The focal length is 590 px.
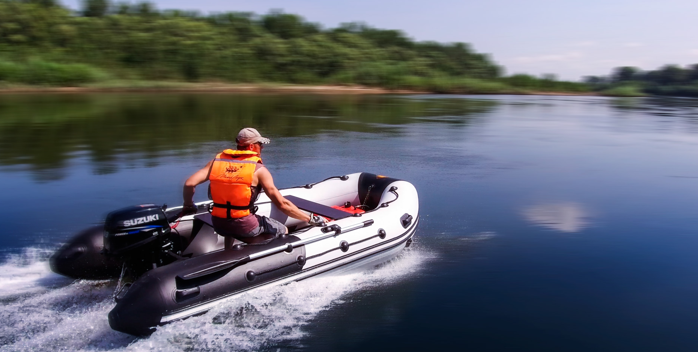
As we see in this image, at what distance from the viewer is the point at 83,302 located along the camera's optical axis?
4.36 metres

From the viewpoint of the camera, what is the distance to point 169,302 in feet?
12.8

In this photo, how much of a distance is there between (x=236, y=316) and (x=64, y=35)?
36013 millimetres

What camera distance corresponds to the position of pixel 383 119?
2007 cm

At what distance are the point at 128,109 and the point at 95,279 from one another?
56.8ft

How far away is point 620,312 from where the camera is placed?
487 cm

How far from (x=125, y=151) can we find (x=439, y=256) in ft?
26.2

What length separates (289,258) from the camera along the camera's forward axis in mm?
4579

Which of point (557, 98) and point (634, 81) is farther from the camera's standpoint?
point (634, 81)

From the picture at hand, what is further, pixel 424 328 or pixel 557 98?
pixel 557 98

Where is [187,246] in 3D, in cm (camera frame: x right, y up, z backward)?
(-128, -56, -466)

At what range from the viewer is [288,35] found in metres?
50.2

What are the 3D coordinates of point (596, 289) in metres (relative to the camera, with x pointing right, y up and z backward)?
(2.22, -1.03, -5.30)

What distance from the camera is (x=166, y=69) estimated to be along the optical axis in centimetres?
3630

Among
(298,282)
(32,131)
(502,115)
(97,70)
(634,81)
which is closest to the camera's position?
(298,282)

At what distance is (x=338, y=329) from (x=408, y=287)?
1018 mm

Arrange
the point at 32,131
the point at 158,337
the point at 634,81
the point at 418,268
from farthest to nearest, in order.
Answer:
the point at 634,81 > the point at 32,131 > the point at 418,268 > the point at 158,337

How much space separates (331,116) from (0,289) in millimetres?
16806

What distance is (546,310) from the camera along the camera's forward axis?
4860mm

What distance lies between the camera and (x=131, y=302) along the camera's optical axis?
3.80 meters

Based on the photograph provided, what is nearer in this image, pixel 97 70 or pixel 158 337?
pixel 158 337

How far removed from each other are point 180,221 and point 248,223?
2.91 ft

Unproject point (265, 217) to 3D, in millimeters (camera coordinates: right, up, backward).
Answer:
(-665, -330, -4685)
